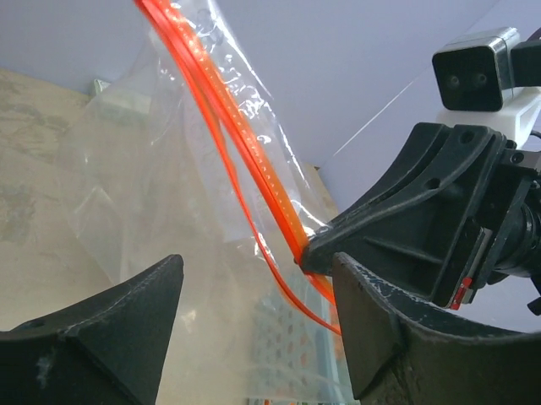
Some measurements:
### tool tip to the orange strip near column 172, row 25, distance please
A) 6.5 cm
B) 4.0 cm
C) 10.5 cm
C

